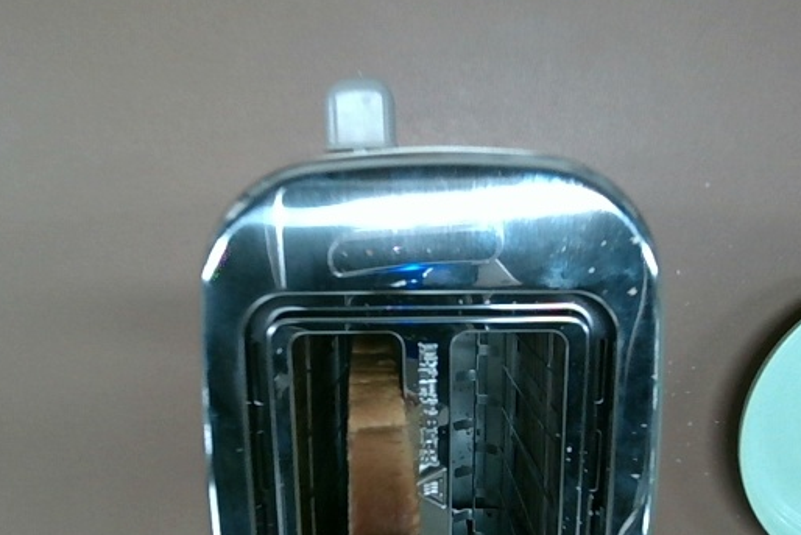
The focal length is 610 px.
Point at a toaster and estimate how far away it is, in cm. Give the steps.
Pixel: (504, 265)
Endpoints: (204, 391), (658, 391)
Size in pixels = 658 − 204 = 454 px
Physical size ≈ 14.8 cm
Distance from the camera = focal length × physical size ÷ size in pixels = 610 × 14.8 ÷ 454 = 19.9 cm
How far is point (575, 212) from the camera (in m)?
0.18
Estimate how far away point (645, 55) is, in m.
0.34
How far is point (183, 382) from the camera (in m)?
0.39
